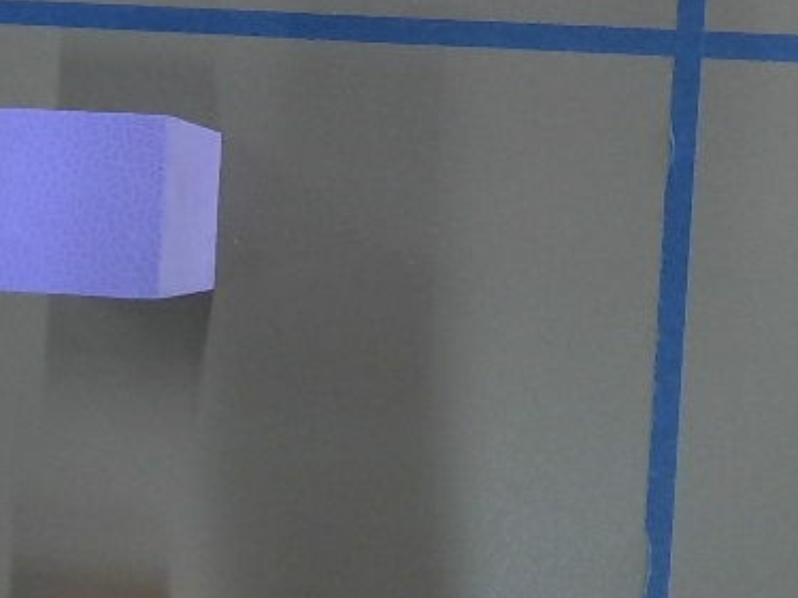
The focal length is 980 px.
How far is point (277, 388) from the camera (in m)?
0.375
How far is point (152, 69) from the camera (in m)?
0.384
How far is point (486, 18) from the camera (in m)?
0.372
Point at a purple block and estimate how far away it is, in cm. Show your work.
Location: (98, 196)
Endpoints: (98, 294), (107, 113)
Size in the image = √((107 − 98)² + (294 − 113)²) = 181 px
True size ≈ 5.9 cm
Depth = focal length × true size / size in the image = 980 × 5.9 / 181 = 31.9 cm
